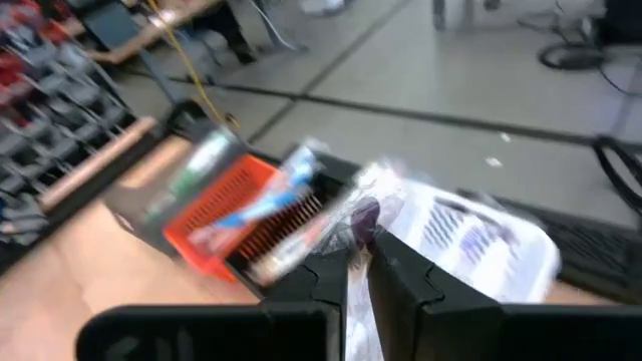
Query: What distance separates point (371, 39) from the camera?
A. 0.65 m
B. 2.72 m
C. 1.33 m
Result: B
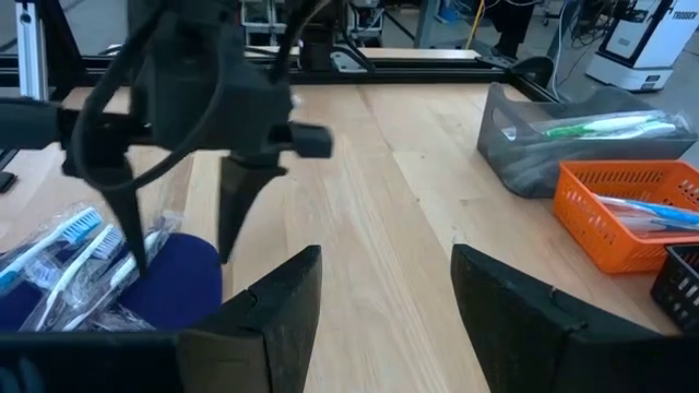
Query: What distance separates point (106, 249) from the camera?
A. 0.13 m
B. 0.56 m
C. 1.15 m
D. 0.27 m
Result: D
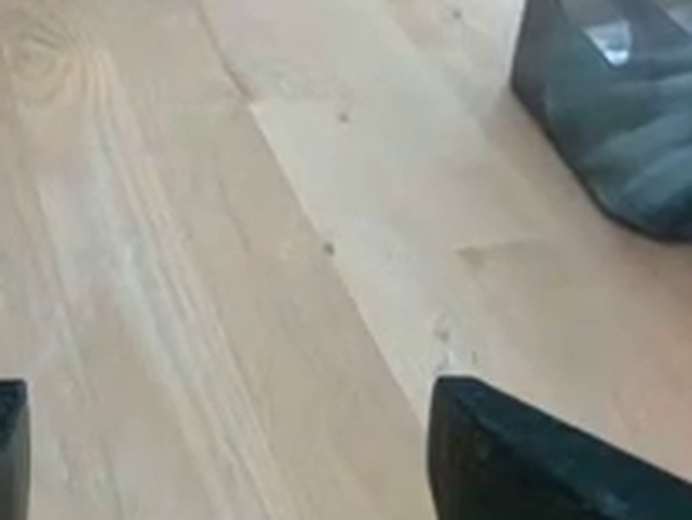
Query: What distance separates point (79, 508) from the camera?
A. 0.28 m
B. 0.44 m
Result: A
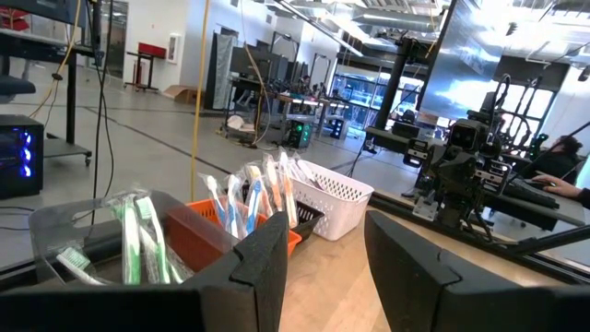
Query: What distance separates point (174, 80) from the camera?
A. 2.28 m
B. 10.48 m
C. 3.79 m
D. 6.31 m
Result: D
